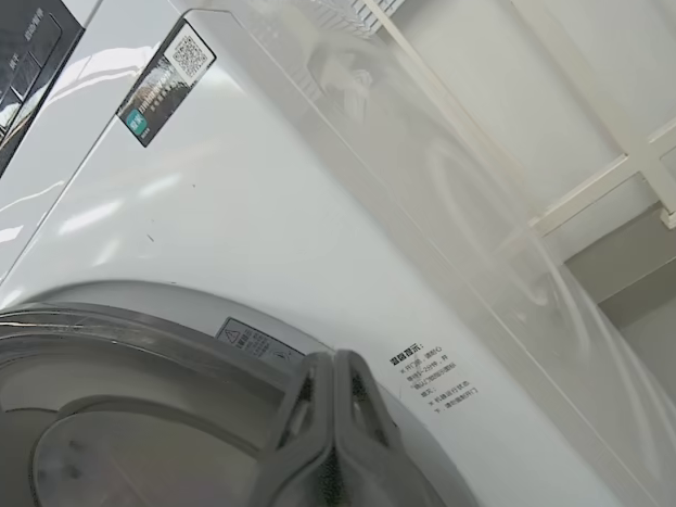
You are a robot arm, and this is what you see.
The distance from the camera to the surface at column 657, row 18 comes out to 1.178 m.
The surface at column 591, row 14 is farther from the camera than the surface at column 280, row 195 by 0.913 m.
Checking the surface at column 591, row 432 against the surface at column 675, row 81, the one with less depth is the surface at column 591, row 432.
The 3D distance between the surface at column 591, row 14 and the surface at column 591, row 432 comes to 1.128 m.
distance from the surface at column 559, row 11 to the surface at column 657, row 18 is roughly 0.196 m
From where the picture was taken, the surface at column 581, row 441 is about 0.323 m away.
Looking through the camera, the surface at column 559, row 11 is about 1.228 m away.
